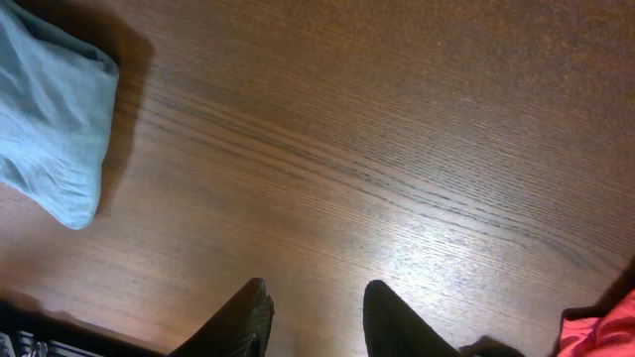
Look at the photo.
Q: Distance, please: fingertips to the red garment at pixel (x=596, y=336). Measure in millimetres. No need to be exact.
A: Roughly 316 mm.
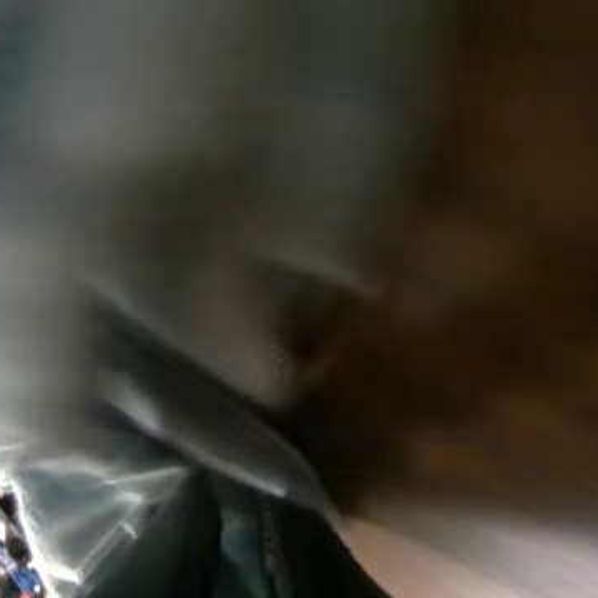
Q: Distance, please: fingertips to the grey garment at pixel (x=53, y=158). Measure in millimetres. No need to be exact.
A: Roughly 64 mm.
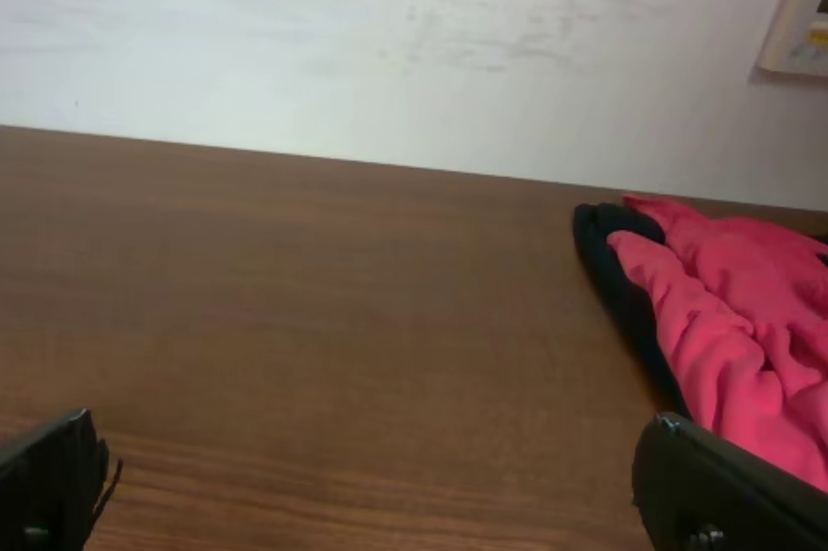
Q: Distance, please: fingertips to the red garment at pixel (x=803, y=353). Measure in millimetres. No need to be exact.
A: Roughly 368 mm.
